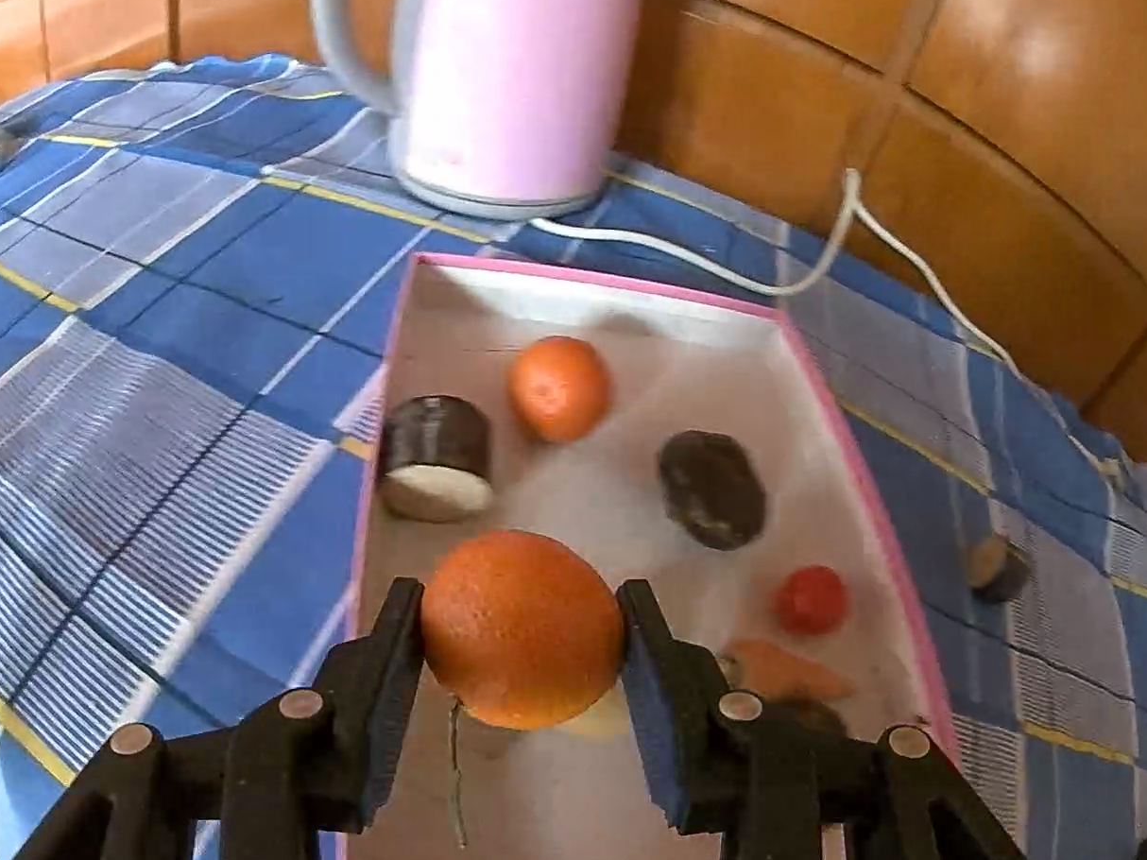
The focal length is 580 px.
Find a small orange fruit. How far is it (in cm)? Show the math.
Position in the image: (557, 381)
Edge pixels: (523, 350), (597, 423)
Span in pixels = √((597 - 523)² + (423 - 350)²) = 104 px
True span ≈ 3.6 cm
Depth = focal length × true span / span in pixels = 580 × 3.6 / 104 = 20.1 cm
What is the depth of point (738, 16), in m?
0.33
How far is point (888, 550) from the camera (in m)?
0.18
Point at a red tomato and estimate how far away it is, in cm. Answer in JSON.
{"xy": [814, 598], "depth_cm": 17.2}
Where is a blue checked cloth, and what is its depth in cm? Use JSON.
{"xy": [85, 419], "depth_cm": 18.9}
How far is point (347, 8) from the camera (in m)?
0.23
